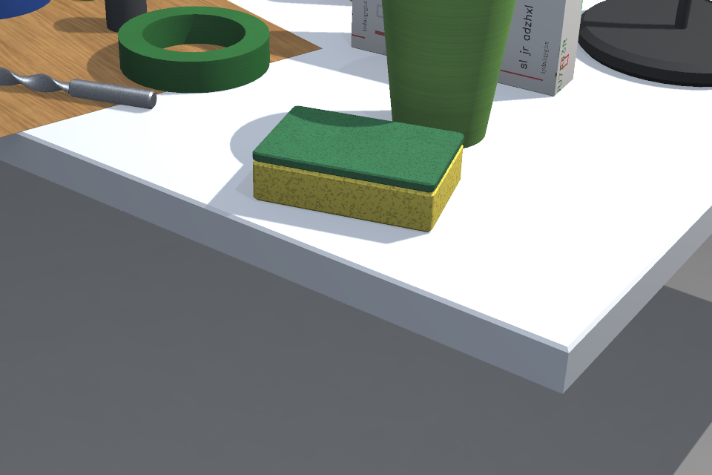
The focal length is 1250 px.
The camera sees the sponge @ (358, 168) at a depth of 72.3 centimeters.
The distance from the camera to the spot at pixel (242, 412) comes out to 178.4 centimeters.
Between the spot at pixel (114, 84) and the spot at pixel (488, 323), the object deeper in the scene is the spot at pixel (114, 84).
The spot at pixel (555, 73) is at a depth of 89.0 centimeters.
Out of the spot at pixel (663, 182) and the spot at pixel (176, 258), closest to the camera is the spot at pixel (663, 182).
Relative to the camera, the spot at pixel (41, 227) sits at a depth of 221.4 centimeters.
